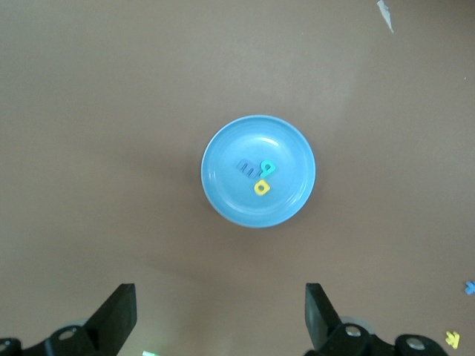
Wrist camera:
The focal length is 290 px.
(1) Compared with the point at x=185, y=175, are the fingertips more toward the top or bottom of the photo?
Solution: bottom
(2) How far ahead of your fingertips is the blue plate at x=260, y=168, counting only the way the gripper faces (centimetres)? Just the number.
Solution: 35.5
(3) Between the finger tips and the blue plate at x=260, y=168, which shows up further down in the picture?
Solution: the finger tips
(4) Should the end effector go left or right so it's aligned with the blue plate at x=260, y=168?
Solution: right
